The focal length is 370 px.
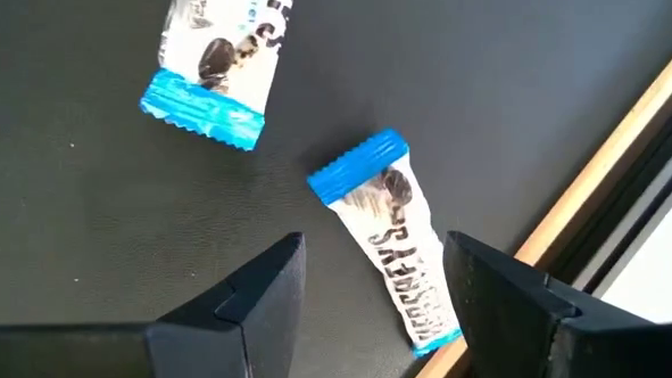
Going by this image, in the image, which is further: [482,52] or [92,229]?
[482,52]

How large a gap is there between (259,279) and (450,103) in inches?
3.90

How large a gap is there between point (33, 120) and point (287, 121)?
6.9 cm

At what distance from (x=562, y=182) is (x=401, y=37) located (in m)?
0.099

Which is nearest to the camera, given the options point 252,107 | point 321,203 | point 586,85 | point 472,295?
point 472,295

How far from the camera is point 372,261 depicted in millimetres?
140

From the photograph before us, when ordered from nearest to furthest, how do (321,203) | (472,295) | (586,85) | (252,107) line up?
1. (472,295)
2. (252,107)
3. (321,203)
4. (586,85)

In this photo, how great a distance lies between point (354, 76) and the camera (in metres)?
0.123

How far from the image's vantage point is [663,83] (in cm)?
16.4

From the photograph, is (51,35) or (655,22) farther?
(655,22)

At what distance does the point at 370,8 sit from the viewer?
120 millimetres

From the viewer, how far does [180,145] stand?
4.41 inches

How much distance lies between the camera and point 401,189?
0.120 m

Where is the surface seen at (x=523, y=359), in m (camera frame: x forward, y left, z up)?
(0.067, -0.035, -0.031)

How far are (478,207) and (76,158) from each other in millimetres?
140

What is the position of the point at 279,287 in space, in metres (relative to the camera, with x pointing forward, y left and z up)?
(0.075, 0.011, -0.020)

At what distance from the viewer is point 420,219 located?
125mm

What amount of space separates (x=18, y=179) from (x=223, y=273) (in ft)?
0.205

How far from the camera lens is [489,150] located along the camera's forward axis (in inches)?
5.72

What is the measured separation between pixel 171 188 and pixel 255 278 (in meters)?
0.056

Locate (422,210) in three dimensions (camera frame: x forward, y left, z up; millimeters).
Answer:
(125, -30, -7)

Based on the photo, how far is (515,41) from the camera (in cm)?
13.8

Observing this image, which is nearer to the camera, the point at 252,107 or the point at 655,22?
the point at 252,107
